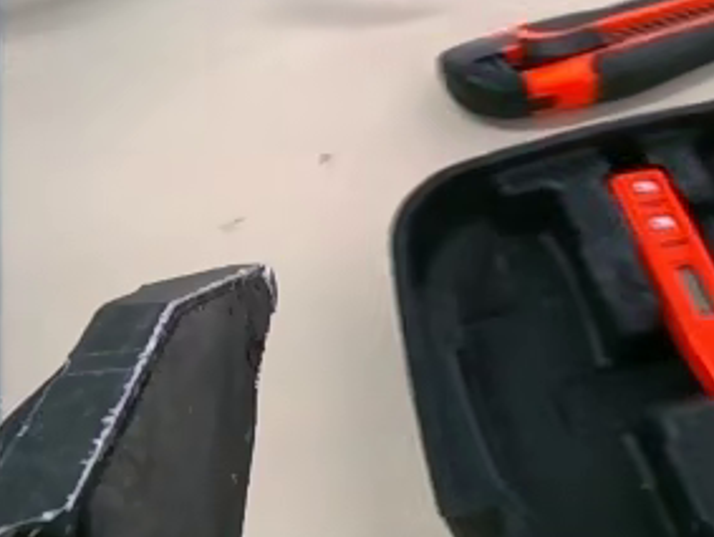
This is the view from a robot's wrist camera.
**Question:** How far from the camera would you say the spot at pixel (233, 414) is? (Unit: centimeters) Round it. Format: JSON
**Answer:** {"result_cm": 9}

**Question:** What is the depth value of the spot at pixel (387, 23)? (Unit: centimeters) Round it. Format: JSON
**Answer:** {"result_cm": 37}

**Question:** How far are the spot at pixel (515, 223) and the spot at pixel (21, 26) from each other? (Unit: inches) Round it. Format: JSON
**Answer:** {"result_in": 8}

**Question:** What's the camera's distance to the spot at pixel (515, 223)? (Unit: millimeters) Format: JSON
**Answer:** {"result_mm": 282}

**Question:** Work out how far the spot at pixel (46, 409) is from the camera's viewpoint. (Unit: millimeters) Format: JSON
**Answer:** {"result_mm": 70}

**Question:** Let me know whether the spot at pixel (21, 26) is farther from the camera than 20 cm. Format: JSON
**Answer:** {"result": true}

